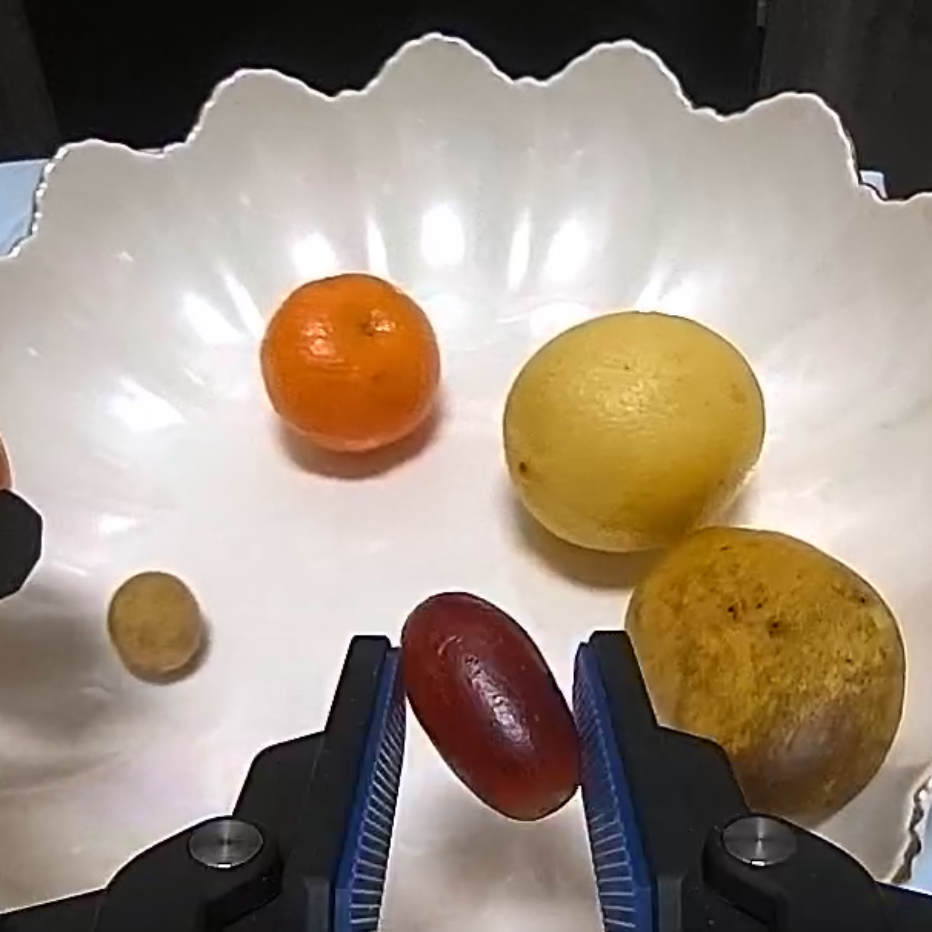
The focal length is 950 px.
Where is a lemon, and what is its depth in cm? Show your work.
Position in the image: (639, 414)
Edges: (503, 431), (763, 431)
Span in the image = 763 - 503 = 260 px
Real span ≈ 5.7 cm
Depth = focal length * real span / span in the image = 950 * 5.7 / 260 = 20.8 cm
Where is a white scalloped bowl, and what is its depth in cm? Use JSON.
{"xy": [519, 205], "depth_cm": 29.9}
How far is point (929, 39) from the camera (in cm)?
61.2
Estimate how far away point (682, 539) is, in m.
0.204
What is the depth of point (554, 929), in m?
0.148
